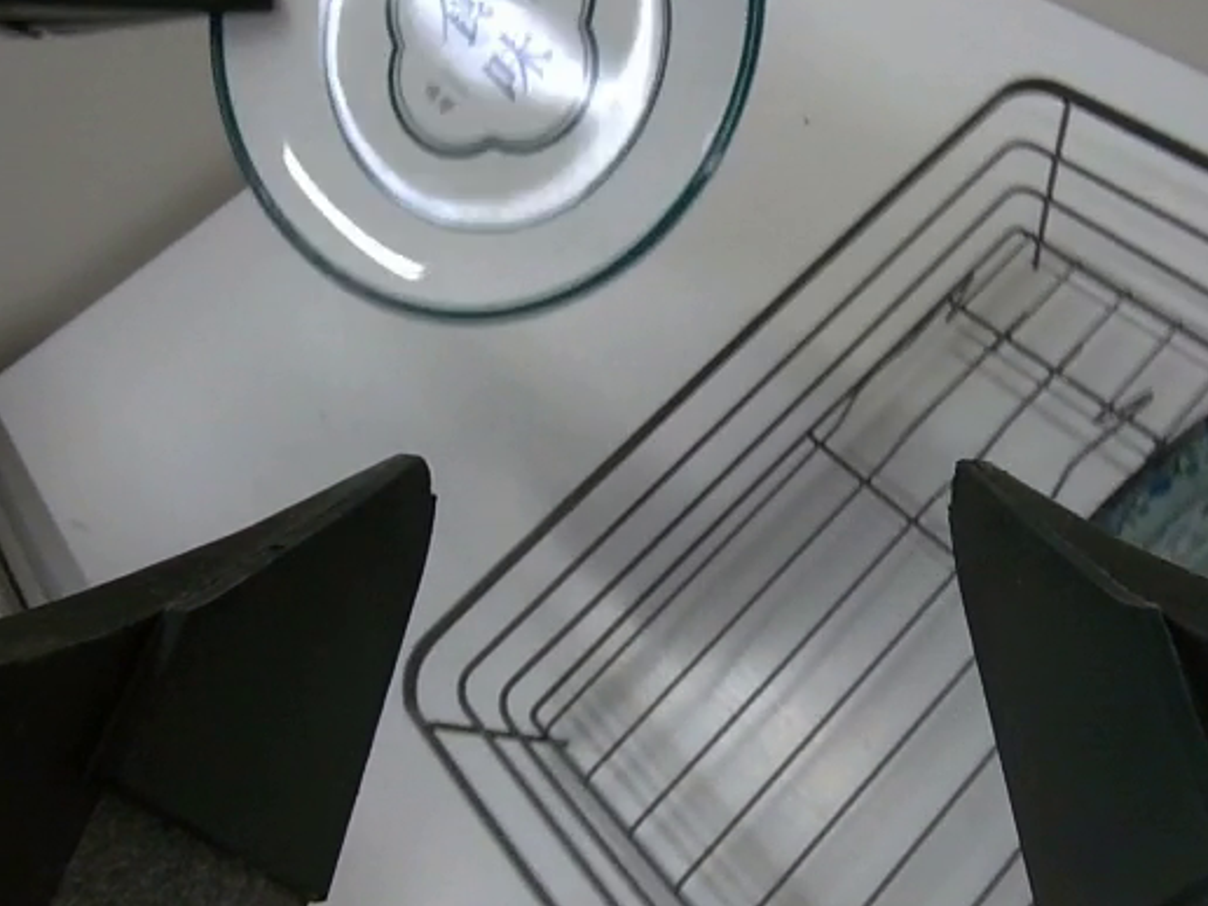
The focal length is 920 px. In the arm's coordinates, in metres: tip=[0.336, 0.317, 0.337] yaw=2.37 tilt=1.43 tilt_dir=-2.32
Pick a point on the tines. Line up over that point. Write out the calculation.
Tines: at (1007, 310)
Where the gripper would land: (837, 770)
Error right in the picture ≈ 0.111 m
Error up in the picture ≈ 0.235 m
Picture right, in the arm's axes = (cos(yaw), sin(yaw)) = (cos(2.37), sin(2.37)) = (-0.717, 0.697)
Picture up, in the arm's axes = (-sin(yaw), cos(yaw)) = (-0.697, -0.717)
Move = error right · picture right + error up · picture up = 0.111 · (-0.717, 0.697) + 0.235 · (-0.697, -0.717) = (-0.243, -0.091) m
Goal = tip + move = (0.336, 0.317) + (-0.243, -0.091) = (0.093, 0.226) m
Length of the move = √((-0.243)² + (-0.091)²) = 0.259 m
Lined up to begin with (within 0.02 m)? 0.259 ≥ 0.02, so no
